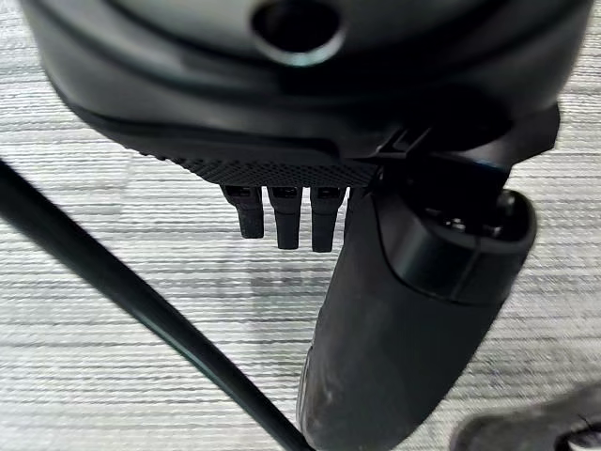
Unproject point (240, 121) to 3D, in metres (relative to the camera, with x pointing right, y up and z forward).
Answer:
(-0.013, 0.021, 0.052)

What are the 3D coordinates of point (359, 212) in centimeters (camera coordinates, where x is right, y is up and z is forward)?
(1.0, 0.6, 6.5)

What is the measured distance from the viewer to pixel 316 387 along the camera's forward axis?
7.9cm

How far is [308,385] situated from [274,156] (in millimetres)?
66

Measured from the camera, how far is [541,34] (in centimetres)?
4.0

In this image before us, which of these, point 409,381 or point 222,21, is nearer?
point 222,21

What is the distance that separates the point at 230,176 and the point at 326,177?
2.8 cm

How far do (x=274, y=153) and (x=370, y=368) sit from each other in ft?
0.175

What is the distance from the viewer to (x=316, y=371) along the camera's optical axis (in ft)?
0.255

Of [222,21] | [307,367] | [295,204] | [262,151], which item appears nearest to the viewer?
[222,21]

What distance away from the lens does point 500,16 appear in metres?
0.038

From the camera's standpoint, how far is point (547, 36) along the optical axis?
41mm

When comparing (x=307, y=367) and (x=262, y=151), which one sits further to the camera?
(x=307, y=367)

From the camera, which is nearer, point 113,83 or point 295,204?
point 113,83

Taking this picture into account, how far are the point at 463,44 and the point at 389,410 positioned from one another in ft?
0.256

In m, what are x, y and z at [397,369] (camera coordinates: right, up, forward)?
(0.019, -0.030, 0.064)

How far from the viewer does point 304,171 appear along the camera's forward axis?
0.245ft

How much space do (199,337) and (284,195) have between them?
0.067 m

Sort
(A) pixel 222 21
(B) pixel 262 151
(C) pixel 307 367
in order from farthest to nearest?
(C) pixel 307 367, (B) pixel 262 151, (A) pixel 222 21

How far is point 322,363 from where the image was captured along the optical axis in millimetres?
75

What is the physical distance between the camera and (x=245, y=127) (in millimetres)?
53

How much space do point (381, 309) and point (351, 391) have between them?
2.8cm

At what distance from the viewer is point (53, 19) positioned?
0.132ft
